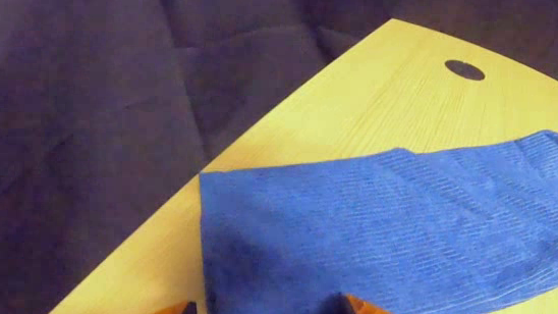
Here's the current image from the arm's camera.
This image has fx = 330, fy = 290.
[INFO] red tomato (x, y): no red tomato in view
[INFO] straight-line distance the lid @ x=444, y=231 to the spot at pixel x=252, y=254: can't see any lid
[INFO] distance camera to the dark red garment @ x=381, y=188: not in the image
